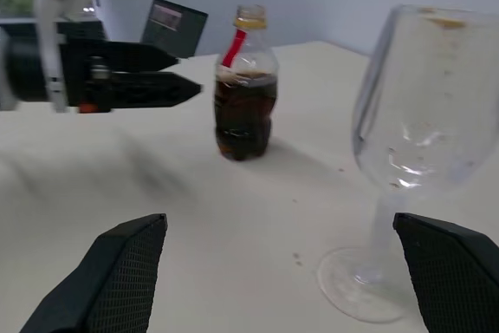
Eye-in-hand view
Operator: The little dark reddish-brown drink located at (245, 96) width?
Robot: Best guess: 5.7 centimetres.
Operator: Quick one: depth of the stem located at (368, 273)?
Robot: Maybe 26.7 centimetres.
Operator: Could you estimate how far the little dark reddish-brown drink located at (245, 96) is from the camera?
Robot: Looks like 33.8 centimetres.
